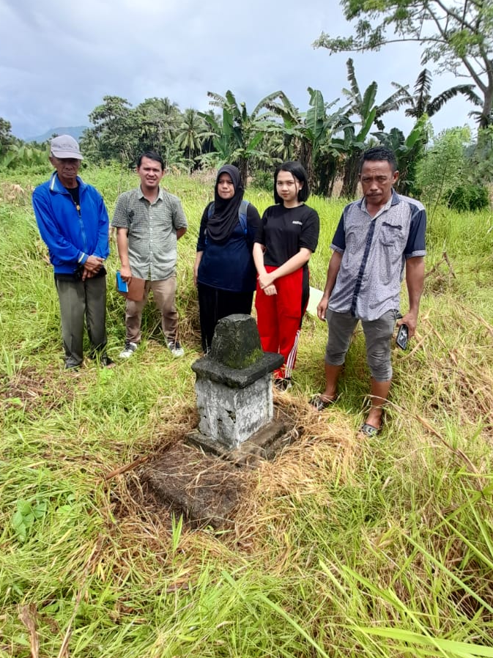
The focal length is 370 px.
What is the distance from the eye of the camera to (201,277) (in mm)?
2808

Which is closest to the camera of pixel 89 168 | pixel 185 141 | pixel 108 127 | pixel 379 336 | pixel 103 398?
pixel 379 336

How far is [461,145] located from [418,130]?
280 centimetres

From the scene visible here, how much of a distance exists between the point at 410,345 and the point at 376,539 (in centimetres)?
151

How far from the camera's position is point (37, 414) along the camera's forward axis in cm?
246

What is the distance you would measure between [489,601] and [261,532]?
0.88 meters

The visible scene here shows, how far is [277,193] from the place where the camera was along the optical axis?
2445 mm

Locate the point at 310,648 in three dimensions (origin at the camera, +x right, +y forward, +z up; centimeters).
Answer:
(21, 125, -100)

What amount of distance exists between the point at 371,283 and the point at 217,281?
114 centimetres

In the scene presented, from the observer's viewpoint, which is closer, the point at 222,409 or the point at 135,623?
the point at 135,623

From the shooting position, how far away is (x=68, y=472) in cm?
204

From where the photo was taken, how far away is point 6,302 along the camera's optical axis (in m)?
3.52

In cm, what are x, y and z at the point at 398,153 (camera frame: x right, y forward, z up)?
(443, 1028, 513)

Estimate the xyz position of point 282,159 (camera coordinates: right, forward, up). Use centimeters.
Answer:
(172, 1695, 808)

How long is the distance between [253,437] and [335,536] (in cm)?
71

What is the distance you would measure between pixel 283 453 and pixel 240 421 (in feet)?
1.18

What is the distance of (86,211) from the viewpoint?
2.71m

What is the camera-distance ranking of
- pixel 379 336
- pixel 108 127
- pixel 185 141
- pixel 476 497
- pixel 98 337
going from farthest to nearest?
1. pixel 108 127
2. pixel 185 141
3. pixel 98 337
4. pixel 379 336
5. pixel 476 497

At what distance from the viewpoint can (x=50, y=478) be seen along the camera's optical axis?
2.00 metres

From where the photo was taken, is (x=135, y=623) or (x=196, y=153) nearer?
(x=135, y=623)

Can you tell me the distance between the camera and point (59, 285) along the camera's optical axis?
2811 millimetres

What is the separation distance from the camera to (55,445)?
2.21m

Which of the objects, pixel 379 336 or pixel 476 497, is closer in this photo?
pixel 476 497
